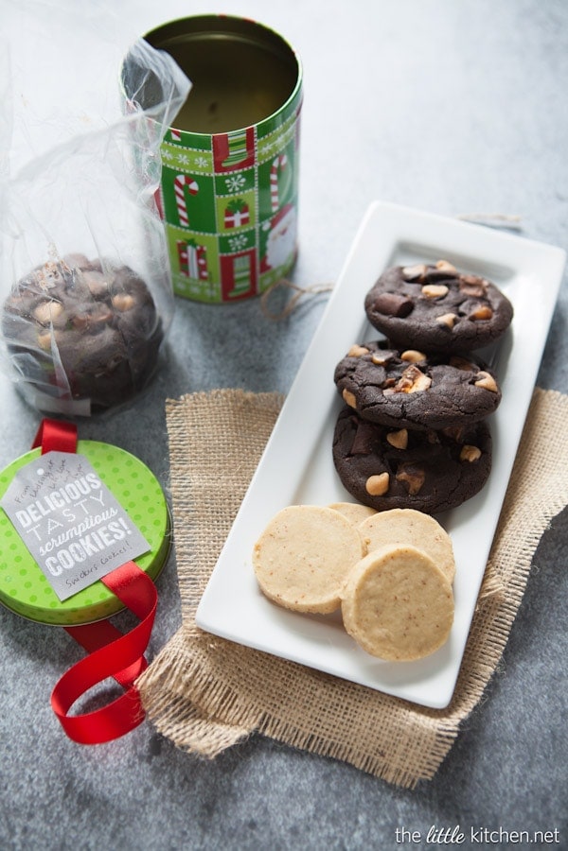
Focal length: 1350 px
- Does a 100 mm opening suffice to grasp the pale shortbread round at pixel (398, 604) across its width?
- Yes.
- What's the minimum gripper opening that fits around the stack of chocolate cookies? Reply in plain English.
- 85 mm or so.
- Please, the length of the chocolate cookie at pixel (416, 386)? Reply in plain English.
- Best guess, 85 mm.
